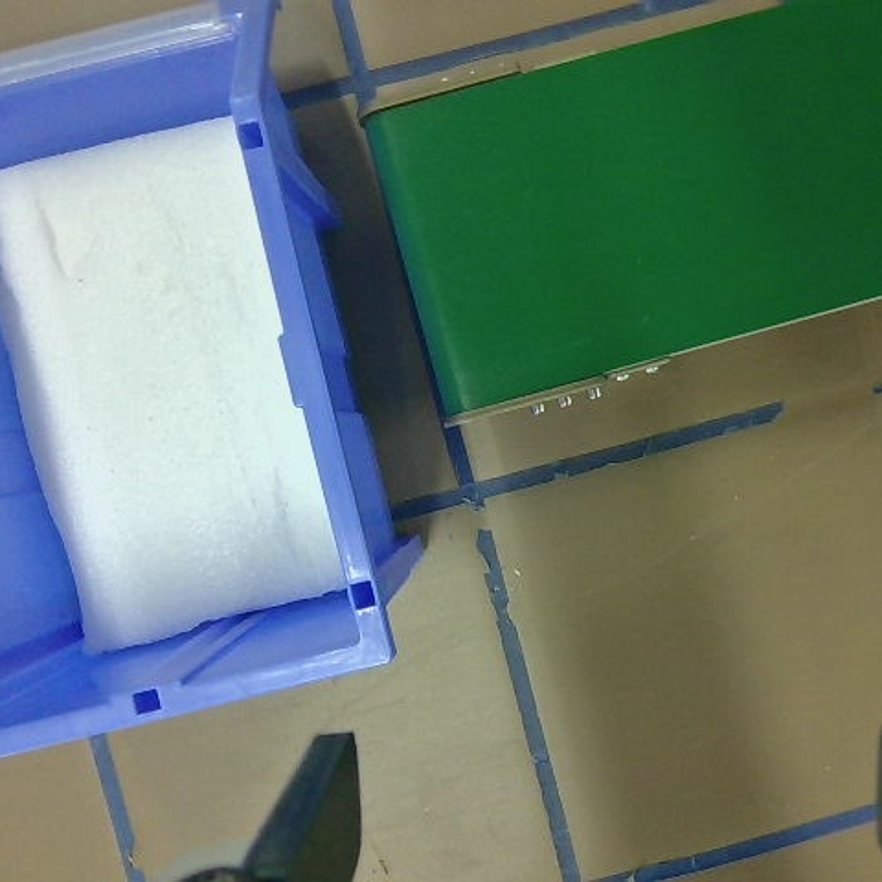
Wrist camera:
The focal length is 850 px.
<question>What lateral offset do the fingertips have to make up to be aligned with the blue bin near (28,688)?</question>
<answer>25.7 cm to the left</answer>
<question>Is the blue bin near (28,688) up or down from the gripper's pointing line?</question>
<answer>down</answer>
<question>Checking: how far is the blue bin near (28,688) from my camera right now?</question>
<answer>approximately 40.0 cm</answer>
